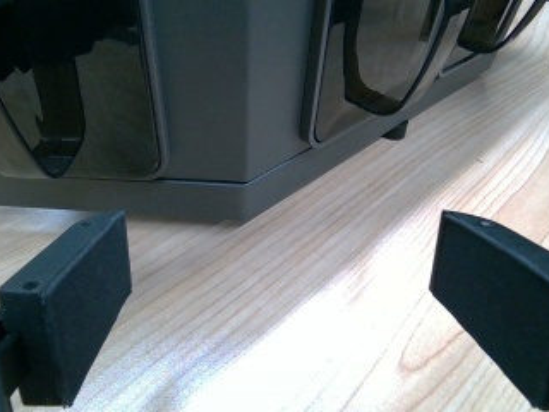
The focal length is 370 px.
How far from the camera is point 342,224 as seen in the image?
17.5cm

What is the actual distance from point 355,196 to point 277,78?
3.40 inches

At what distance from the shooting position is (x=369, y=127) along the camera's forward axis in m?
0.206

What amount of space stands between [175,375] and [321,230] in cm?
8.7

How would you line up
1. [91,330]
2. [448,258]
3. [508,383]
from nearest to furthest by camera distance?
1. [91,330]
2. [448,258]
3. [508,383]

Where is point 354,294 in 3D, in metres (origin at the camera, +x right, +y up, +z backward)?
(0.030, -0.034, -0.146)

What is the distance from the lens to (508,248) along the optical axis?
0.076 metres

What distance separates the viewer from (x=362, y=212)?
0.598 feet

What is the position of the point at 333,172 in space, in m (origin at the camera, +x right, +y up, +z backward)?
(0.032, 0.018, -0.204)

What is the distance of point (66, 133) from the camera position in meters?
0.121

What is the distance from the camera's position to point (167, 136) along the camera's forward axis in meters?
0.126

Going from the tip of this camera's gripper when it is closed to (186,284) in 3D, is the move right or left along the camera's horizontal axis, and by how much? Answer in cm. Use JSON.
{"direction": "left", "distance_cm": 3.6}

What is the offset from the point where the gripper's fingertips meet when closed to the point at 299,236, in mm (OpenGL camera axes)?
(10, -6, -54)

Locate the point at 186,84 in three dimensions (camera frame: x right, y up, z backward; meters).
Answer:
(-0.028, 0.039, -0.117)

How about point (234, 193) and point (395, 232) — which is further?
point (395, 232)

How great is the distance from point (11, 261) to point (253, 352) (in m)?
0.109

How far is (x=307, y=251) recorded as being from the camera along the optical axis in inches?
6.36

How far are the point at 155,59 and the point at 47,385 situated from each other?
89 mm

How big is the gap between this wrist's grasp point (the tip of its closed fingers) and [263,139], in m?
0.038

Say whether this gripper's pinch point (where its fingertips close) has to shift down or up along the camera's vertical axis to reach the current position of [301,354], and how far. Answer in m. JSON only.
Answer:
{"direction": "down", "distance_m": 0.043}

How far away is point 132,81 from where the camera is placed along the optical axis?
4.39 inches

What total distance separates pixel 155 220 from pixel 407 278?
11.2cm

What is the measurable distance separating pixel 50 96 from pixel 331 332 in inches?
4.83

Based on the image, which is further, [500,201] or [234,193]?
[500,201]

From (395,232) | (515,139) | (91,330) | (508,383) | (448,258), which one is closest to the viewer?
(91,330)

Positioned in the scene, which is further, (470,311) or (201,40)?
(201,40)

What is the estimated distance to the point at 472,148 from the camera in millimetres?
230
